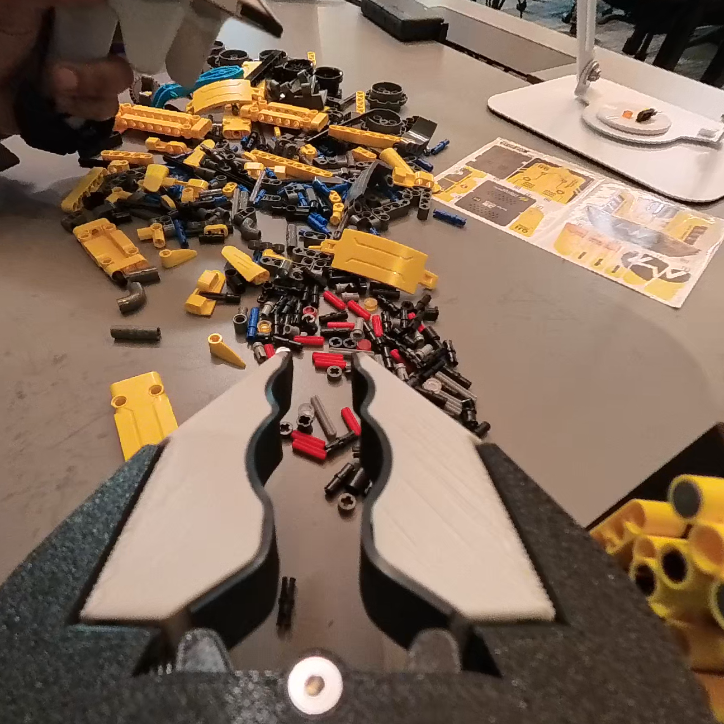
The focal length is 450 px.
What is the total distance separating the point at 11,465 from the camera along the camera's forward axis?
0.18 m

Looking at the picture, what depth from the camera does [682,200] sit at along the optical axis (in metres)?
0.38

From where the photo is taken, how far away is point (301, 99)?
41.4 cm

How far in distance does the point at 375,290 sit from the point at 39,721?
24.1 centimetres

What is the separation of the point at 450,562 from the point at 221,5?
0.921ft

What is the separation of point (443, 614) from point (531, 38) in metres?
0.76

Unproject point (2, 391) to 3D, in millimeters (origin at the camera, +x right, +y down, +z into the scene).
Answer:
(-172, 14, 201)

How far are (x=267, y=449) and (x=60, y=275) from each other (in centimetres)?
23.6

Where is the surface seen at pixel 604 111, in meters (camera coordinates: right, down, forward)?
(0.219, -0.226, 0.455)

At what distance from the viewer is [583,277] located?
30.1 centimetres

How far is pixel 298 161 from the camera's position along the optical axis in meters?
0.37

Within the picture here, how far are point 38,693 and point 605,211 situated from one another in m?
0.41

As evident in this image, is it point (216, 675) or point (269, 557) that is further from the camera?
point (269, 557)

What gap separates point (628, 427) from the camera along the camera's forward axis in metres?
0.22

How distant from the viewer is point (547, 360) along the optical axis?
0.816 ft

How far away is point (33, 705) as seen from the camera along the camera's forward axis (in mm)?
47

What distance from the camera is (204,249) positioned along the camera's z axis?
28.9 centimetres

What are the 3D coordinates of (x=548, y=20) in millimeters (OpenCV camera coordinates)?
(1205, -2226, 3298)

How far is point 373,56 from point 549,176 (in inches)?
11.59
